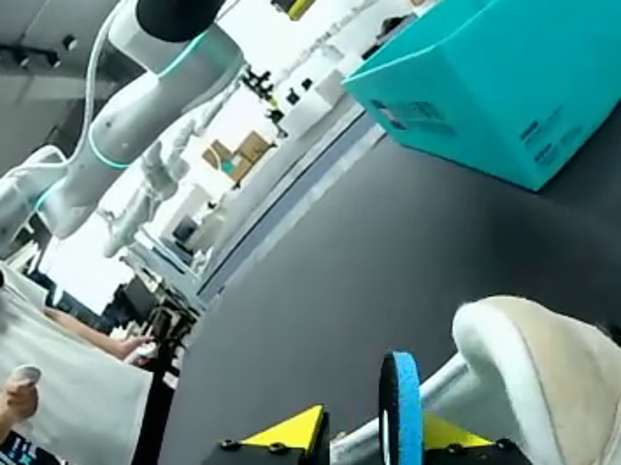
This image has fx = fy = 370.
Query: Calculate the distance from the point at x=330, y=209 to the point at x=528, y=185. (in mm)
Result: They're about 403mm apart.
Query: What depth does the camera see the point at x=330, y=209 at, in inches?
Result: 24.9in from the camera.
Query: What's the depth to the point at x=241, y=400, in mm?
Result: I'd estimate 421mm.
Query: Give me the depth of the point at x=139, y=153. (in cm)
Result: The depth is 50.3cm.
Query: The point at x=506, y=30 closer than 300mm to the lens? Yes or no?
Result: Yes.
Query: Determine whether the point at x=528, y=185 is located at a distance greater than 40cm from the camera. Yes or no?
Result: No.
